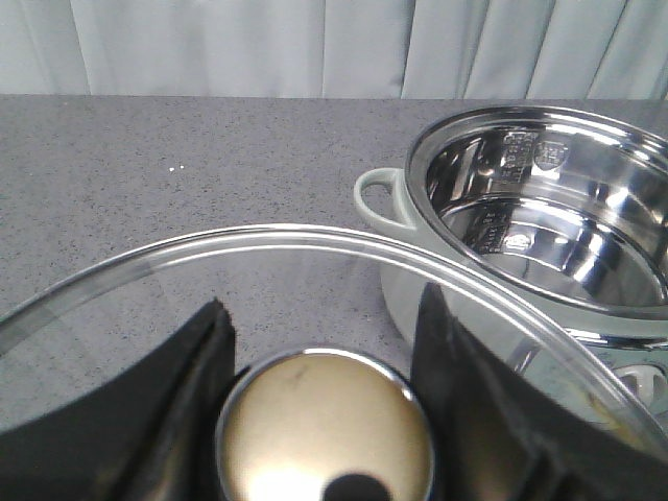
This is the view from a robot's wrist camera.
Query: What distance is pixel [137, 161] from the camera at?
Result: 59.5cm
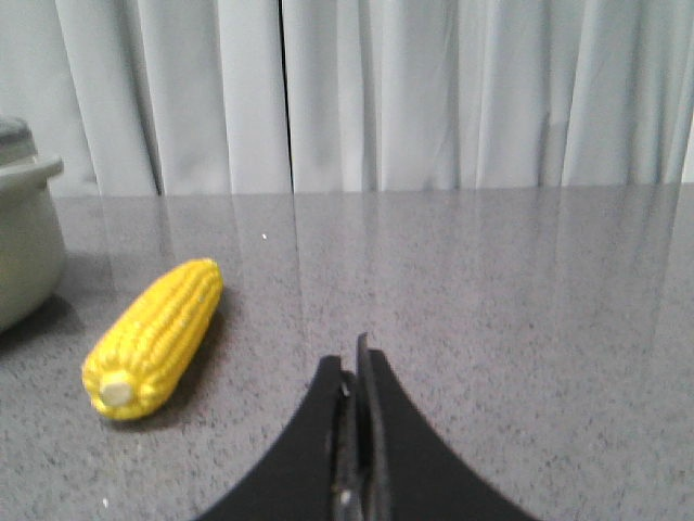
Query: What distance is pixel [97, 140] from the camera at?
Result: 75.8cm
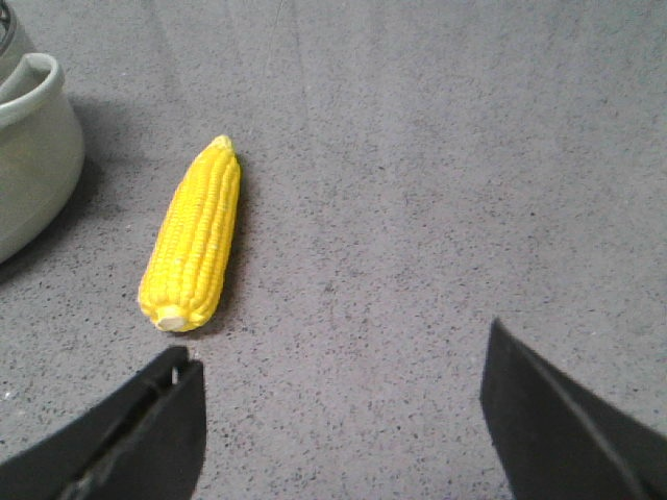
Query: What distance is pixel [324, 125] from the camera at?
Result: 48.5cm
